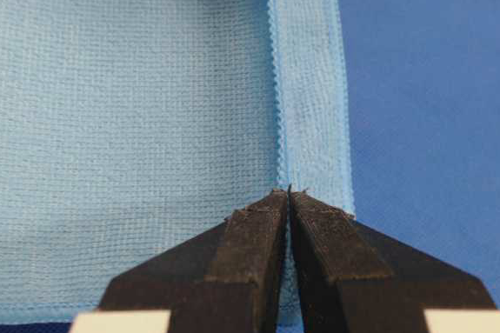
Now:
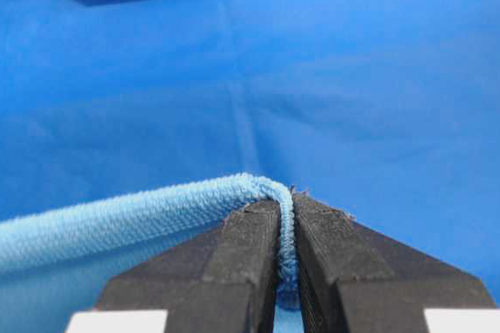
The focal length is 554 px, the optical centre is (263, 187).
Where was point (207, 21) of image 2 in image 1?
out of view
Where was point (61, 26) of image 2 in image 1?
out of view
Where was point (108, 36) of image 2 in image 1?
out of view
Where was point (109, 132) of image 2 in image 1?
out of view
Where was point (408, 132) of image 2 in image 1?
out of view
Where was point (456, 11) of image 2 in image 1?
out of view
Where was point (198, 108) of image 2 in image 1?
out of view
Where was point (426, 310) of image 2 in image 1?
on the gripper
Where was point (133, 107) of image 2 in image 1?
out of view
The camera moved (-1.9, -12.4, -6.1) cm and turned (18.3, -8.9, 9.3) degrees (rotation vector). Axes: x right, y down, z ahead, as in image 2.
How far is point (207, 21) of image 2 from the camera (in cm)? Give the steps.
In image 1: out of view, so can't triangulate
Depth by eye ≈ 42.7 cm
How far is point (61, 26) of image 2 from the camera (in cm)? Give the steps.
In image 1: out of view, so can't triangulate
Depth by eye ≈ 43.6 cm
